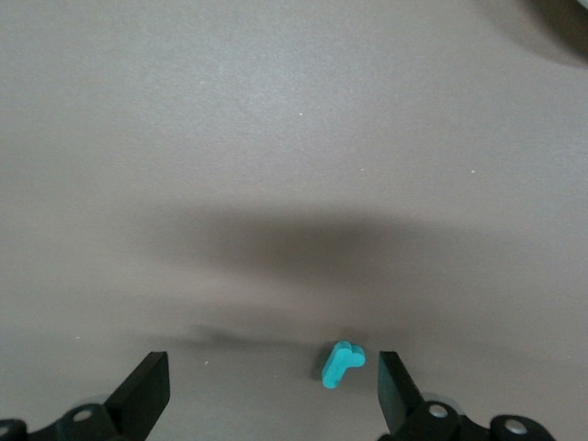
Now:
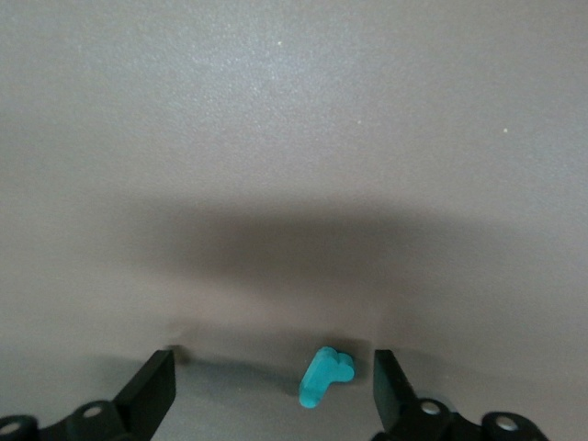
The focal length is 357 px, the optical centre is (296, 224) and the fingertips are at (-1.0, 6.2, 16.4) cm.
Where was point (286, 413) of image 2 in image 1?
[310, 392]
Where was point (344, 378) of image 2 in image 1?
[358, 364]
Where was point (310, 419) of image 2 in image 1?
[332, 396]
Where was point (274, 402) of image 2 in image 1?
[301, 385]
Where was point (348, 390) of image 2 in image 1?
[361, 374]
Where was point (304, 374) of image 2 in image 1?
[325, 362]
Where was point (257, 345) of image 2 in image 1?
[276, 333]
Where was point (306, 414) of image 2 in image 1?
[328, 393]
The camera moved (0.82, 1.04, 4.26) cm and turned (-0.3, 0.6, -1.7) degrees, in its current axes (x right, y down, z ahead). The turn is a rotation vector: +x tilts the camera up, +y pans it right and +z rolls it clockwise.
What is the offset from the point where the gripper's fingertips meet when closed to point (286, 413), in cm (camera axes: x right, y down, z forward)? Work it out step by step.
Match in image 1: (310, 392)
Lens distortion: small
With the camera's turn undone = (310, 392) rotated by (0.3, -0.6, 1.7) degrees = (301, 390)
Disparity in y = 390 - 413 = -23 px
Pixels from centre = 390 - 224 = 166 px
Depth = (focal length · move down - pixels from centre · move ahead) / disparity = (357 · 1.04 - 166 · 4.26) / (-23) = (371.28 - 707.16) / (-23) = -335.88 / (-23) = 14.6 cm
Right of the camera = (x - centre x) · depth / focal length = (286 - 296) · 14.6 / 357 = -0.4 cm
Down from the camera = (y - centre y) · depth / focal length = (413 - 224) · 14.6 / 357 = 7.7 cm
Offset = (right, down, depth) - fingertips = (-0.4, 7.7, 14.6) - (-1.0, 6.2, 16.4) = (0.6, 1.5, -1.8) cm
Between the fingers? maybe
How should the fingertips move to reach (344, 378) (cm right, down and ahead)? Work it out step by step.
Match in image 1: (358, 364)
Lens distortion: small
With the camera's turn undone = (358, 364) rotated by (0.3, -0.6, 1.7) degrees = (350, 363)
Disparity in y = 363 - 378 = -15 px
Pixels from centre = 363 - 224 = 139 px
Depth = (focal length · move down - pixels from centre · move ahead) / disparity = (357 · 1.04 - 139 · 4.26) / (-15) = (371.28 - 592.14) / (-15) = -220.86 / (-15) = 14.7 cm
Right of the camera = (x - centre x) · depth / focal length = (344 - 296) · 14.7 / 357 = 2.0 cm
Down from the camera = (y - centre y) · depth / focal length = (378 - 224) · 14.7 / 357 = 6.3 cm
Offset = (right, down, depth) - fingertips = (2.0, 6.3, 14.7) - (-1.0, 6.2, 16.4) = (3.0, 0.1, -1.7) cm
Between the fingers? maybe
